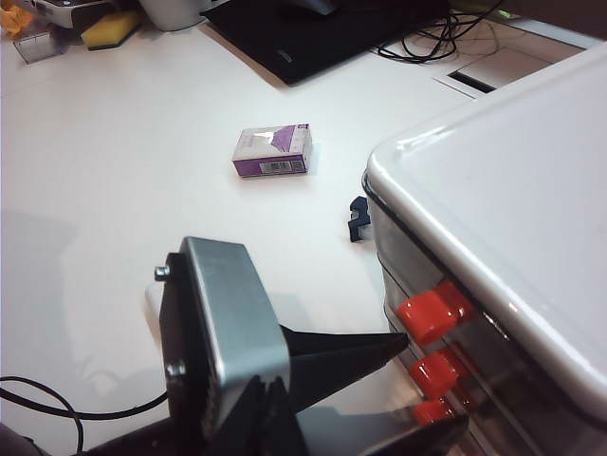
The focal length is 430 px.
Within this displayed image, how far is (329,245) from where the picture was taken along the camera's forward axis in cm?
37.2

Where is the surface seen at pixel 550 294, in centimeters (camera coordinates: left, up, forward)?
(-6.9, -2.0, 12.4)

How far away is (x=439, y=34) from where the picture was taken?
60.9cm

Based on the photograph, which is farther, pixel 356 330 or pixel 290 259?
pixel 290 259

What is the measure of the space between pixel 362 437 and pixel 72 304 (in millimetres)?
275

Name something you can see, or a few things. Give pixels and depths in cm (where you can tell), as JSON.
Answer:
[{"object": "purple box", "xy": [273, 153], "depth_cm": 43.6}, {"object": "drawer", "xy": [512, 199], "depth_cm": 15.3}, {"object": "table", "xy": [143, 171], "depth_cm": 51.0}, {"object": "transparent tape", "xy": [358, 218]}]

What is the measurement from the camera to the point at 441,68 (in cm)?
54.3

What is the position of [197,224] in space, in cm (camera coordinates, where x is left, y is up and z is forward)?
(10.9, 0.2, 42.4)

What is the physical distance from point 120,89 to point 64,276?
395 millimetres

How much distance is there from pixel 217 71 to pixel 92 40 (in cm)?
34.7

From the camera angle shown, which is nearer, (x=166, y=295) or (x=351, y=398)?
(x=166, y=295)

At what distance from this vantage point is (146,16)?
2.972 ft

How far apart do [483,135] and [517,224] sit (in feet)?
0.170

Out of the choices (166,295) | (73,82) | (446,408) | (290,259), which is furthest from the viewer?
(73,82)

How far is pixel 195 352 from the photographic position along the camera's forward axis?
0.404 feet

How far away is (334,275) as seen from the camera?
34.8 centimetres

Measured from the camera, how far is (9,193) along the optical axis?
53.6 centimetres

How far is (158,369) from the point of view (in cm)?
31.9
